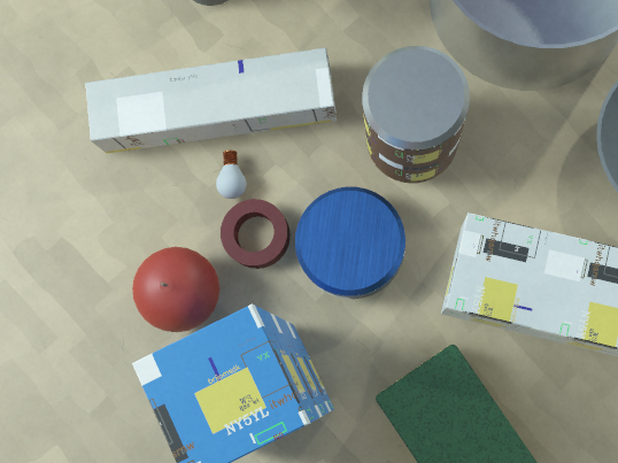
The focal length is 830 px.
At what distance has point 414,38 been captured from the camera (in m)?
0.695

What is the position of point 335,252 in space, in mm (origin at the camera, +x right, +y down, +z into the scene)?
(21, 16, 635)

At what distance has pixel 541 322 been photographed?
58.0 cm

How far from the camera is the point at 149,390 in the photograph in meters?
0.465

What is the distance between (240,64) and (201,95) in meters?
0.039

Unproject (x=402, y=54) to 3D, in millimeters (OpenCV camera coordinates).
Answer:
(65, -122, 578)

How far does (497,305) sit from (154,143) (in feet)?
1.005

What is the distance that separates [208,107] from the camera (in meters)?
0.661

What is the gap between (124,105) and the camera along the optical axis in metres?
0.668

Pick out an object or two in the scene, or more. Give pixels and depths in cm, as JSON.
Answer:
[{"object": "box", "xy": [210, 101], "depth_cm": 66.2}, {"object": "can", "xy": [350, 242], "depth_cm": 63.5}]

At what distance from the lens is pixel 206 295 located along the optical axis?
0.627 meters

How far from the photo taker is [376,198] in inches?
25.16

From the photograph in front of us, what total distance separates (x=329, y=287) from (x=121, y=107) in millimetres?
217

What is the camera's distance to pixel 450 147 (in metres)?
0.604
